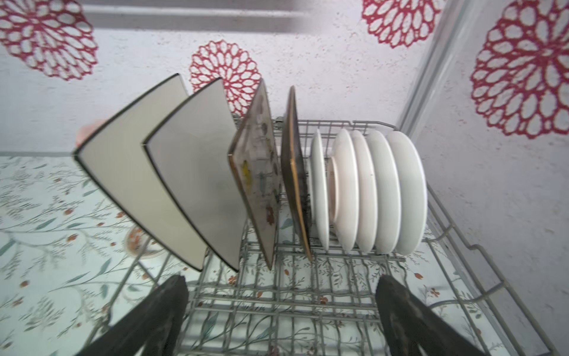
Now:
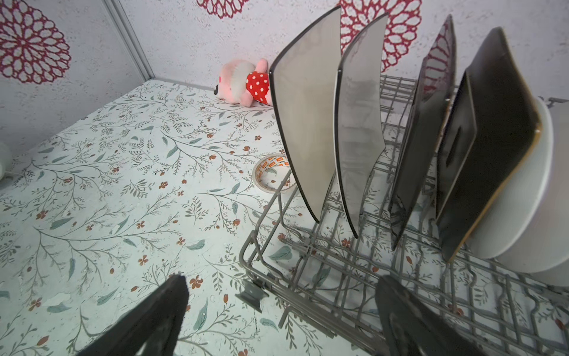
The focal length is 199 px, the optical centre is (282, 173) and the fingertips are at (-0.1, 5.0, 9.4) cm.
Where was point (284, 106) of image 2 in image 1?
[112, 179]
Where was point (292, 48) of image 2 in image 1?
[112, 122]
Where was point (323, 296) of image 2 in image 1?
[211, 347]
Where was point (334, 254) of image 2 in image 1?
[221, 297]
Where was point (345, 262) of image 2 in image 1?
[231, 300]
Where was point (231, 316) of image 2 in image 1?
out of view
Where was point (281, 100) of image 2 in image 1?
[105, 175]
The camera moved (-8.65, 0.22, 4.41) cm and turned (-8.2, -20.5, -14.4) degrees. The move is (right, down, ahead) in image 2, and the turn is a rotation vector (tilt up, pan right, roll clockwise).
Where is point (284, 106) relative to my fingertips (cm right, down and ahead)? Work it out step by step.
In image 1: (112, 179)
Lens distortion: small
Without the rotation = (112, 179) rotated by (8.2, 20.5, 14.4) degrees = (213, 125)
Parallax in x = 213 − 284 = -71 px
Pixels from centre = 213 − 282 = -69 px
Depth = (focal length × move right − pixels from centre × move ahead) / parallax = (199 × (-8.65) − (-69) × 4.41) / (-71) = (-1721.35 − (-304.29)) / (-71) = -1417.06 / (-71) = 20.0 cm
Right of the camera ≈ 0.2 cm
Down from the camera ≈ -6.2 cm
Offset = (right, down, depth) − fingertips = (0.2, -6.2, 20.0) − (-0.1, 5.0, 9.4) = (0.3, -11.2, 10.6) cm
Between the fingers? no
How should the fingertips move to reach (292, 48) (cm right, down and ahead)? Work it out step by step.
In image 1: (112, 122)
Lens distortion: small
Without the rotation = (112, 122) rotated by (8.2, 20.5, 14.4) degrees = (221, 76)
Parallax in x = 221 − 292 = -71 px
Pixels from centre = 221 − 282 = -61 px
Depth = (focal length × move right − pixels from centre × move ahead) / parallax = (199 × (-8.65) − (-61) × 4.41) / (-71) = (-1721.35 − (-269.01)) / (-71) = -1452.34 / (-71) = 20.5 cm
Right of the camera ≈ 1.0 cm
Down from the camera ≈ -12.1 cm
Offset = (right, down, depth) − fingertips = (1.0, -12.1, 20.5) − (-0.1, 5.0, 9.4) = (1.1, -17.1, 11.1) cm
Between the fingers? no
